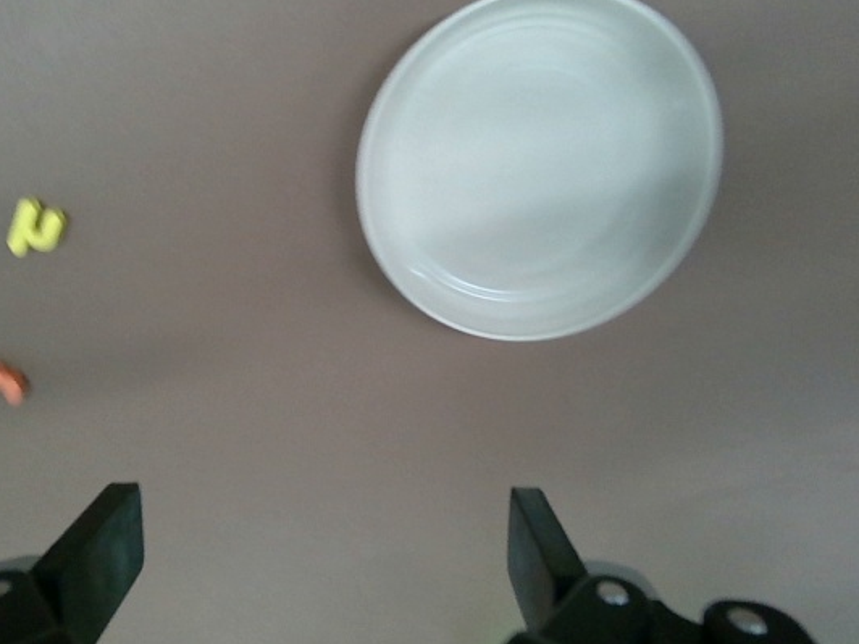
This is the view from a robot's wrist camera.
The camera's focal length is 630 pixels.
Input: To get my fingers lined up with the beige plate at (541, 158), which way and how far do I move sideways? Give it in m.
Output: 0.110 to the right
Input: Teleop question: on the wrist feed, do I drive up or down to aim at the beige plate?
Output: up
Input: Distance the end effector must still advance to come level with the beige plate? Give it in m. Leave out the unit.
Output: 0.207
